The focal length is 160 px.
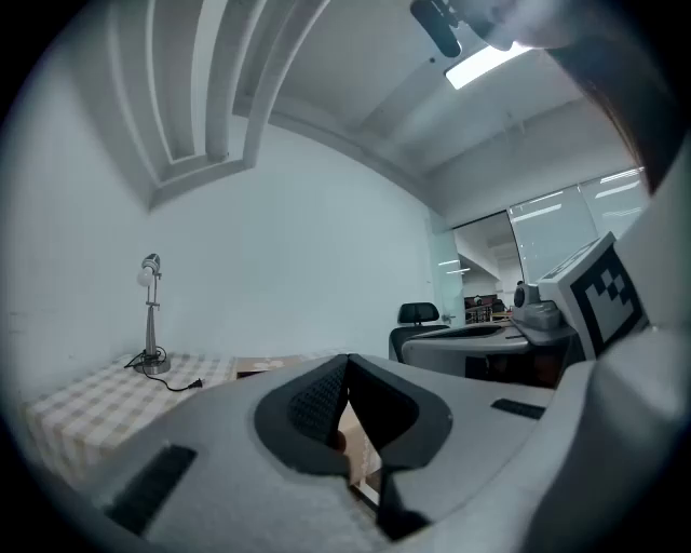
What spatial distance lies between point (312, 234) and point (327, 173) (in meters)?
0.596

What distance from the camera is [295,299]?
89.3 centimetres

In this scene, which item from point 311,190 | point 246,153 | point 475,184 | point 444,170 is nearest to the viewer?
point 246,153

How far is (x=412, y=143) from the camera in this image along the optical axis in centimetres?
203.4

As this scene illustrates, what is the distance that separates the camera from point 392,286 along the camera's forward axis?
4.470 ft

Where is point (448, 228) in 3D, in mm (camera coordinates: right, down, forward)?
(1723, -779, 2387)

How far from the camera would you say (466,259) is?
3.504m

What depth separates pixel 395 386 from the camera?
6.1cm

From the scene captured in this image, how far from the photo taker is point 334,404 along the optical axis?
78 mm

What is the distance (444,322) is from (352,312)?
4.142 ft

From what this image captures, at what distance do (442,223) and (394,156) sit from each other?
50.78 inches

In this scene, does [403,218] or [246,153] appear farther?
[403,218]

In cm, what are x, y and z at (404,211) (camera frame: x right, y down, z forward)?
(67.4, -72.8, 171.6)

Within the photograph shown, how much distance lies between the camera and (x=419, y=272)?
164.7 cm

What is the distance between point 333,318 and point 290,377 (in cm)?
96.0

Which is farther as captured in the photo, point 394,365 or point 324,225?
point 324,225

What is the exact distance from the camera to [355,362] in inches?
3.64

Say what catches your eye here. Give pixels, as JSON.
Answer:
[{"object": "desk lamp", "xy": [152, 313]}]
